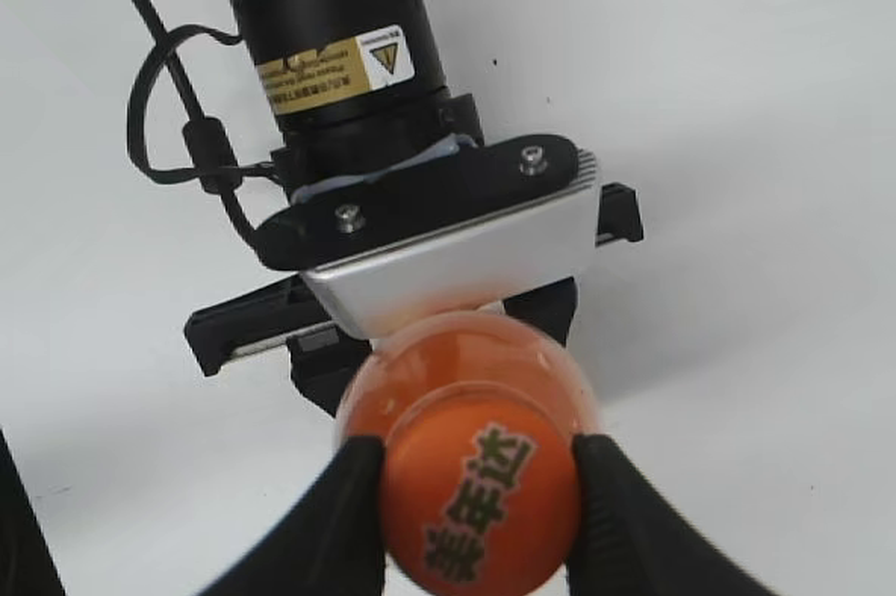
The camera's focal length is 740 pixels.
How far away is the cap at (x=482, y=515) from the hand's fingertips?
0.7 inches.
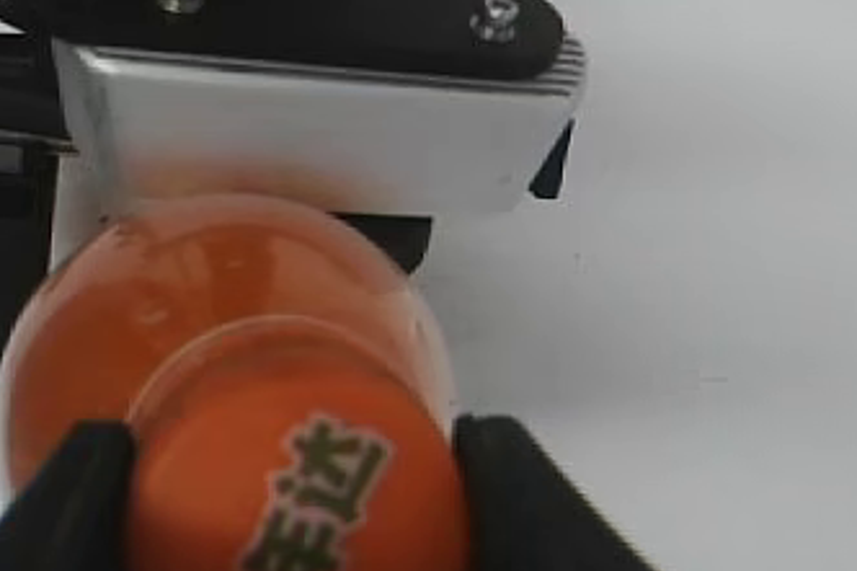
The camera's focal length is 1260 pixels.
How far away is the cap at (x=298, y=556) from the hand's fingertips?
0.7 inches.
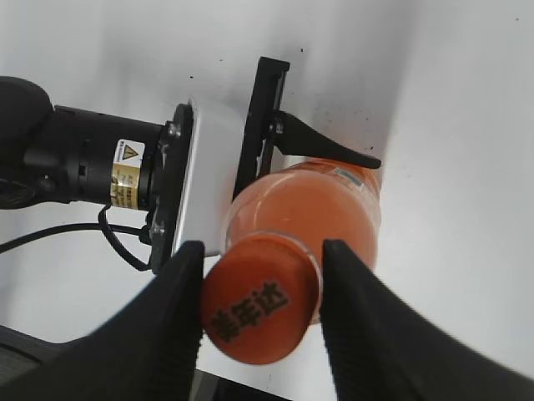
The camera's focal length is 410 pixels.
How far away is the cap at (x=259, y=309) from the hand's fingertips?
0.8 inches.
